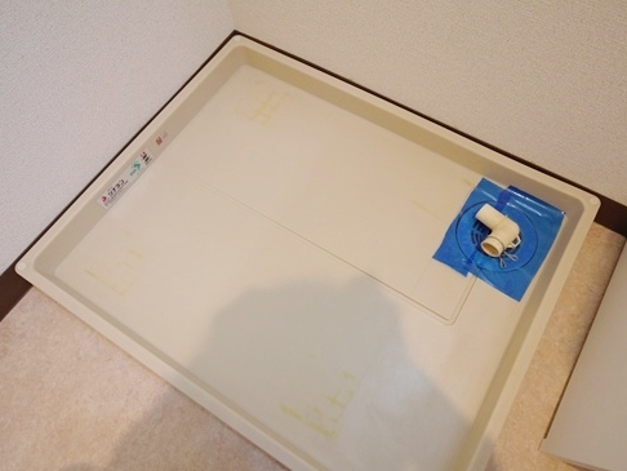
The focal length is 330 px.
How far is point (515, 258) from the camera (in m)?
0.59
